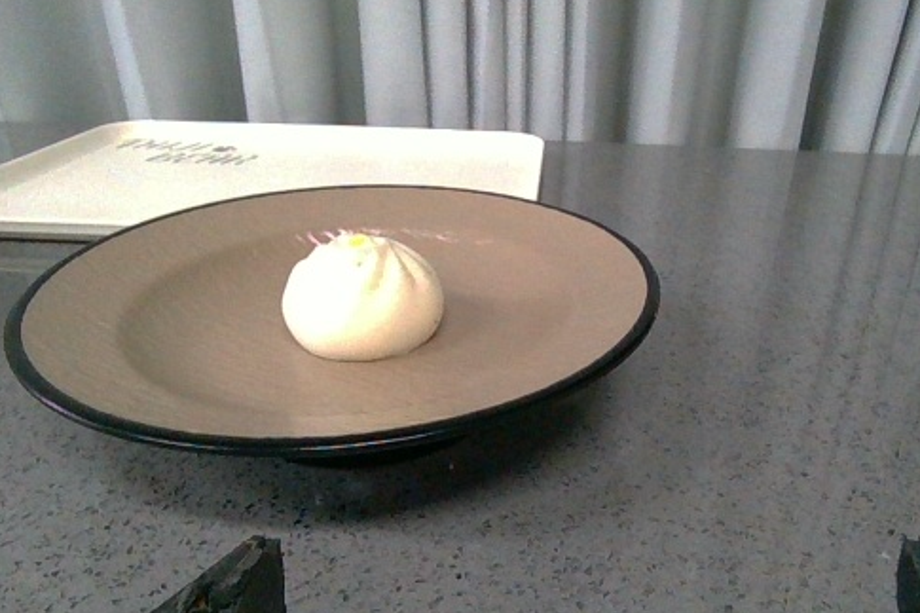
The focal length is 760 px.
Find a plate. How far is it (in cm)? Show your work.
Location: (152, 338)
Edge pixels: (8, 322), (651, 322)
Size in pixels = 651 − 8 = 643 px
Physical size ≈ 20.3 cm
Depth = focal length × physical size ÷ size in pixels = 760 × 20.3 ÷ 643 = 24.0 cm
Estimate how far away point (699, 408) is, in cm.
29.2
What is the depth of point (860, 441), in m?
0.28
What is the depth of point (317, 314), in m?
0.26
